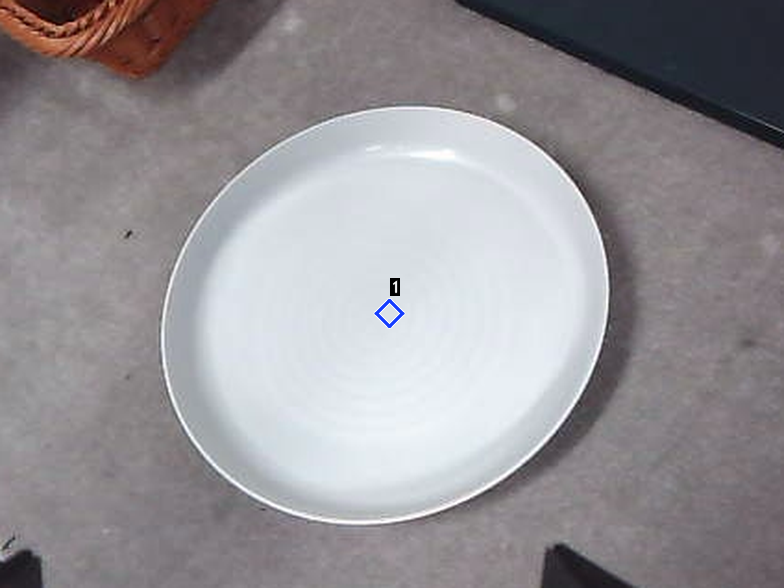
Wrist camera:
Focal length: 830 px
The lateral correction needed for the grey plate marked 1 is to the right.
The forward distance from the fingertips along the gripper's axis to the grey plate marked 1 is 23.5 centimetres.
